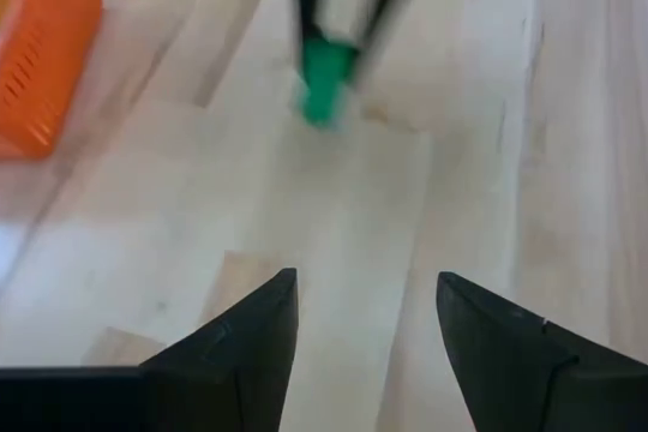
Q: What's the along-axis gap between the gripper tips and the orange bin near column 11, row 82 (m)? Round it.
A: 0.09 meters
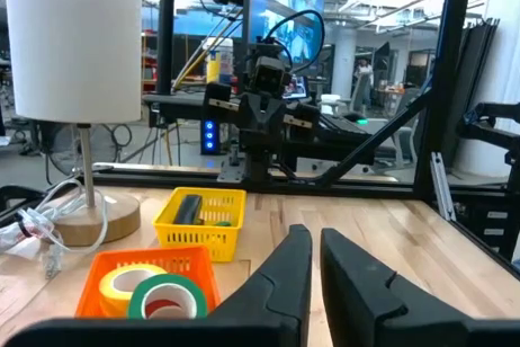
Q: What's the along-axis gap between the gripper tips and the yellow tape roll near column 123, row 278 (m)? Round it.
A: 0.17 meters
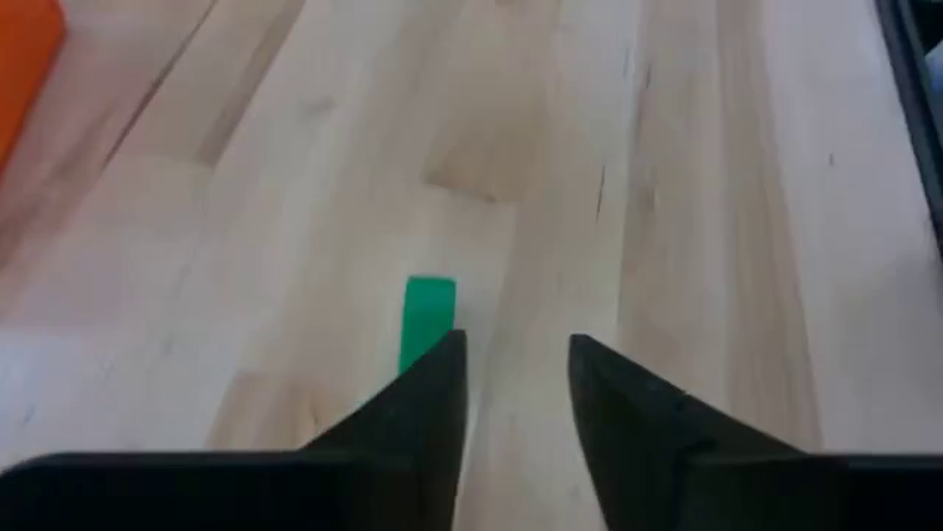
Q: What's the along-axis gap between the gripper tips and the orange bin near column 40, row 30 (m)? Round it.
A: 0.14 meters
